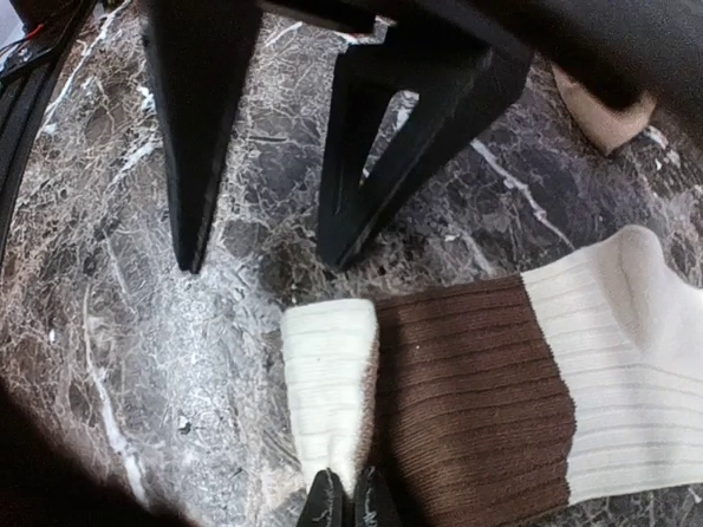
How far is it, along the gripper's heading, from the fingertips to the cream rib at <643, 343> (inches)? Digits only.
1.1
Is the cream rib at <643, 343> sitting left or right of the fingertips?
right
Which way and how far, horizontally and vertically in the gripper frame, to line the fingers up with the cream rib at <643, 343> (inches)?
right by 3.8, then up by 0.9
